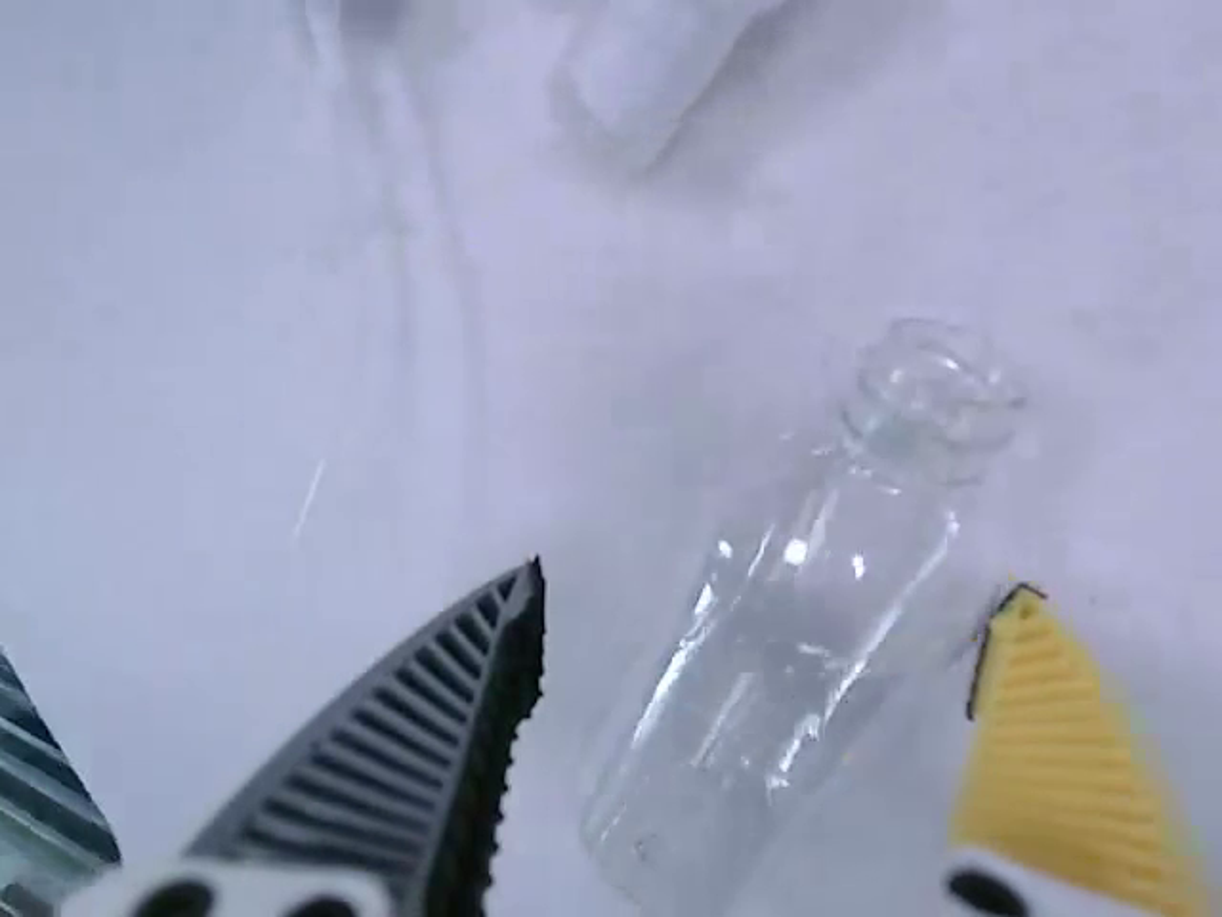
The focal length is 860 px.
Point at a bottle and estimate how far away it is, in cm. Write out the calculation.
Position in the image: (808, 621)
Edges: (713, 546), (894, 692)
Size in the image = sqrt((894 - 713)**2 + (692 - 546)**2) = 233 px
Physical size ~ 4.5 cm
Distance = focal length * physical size / size in the image = 860 * 4.5 / 233 = 16.6 cm
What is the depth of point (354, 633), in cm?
25.1
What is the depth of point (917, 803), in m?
0.179
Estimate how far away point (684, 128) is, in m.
0.133
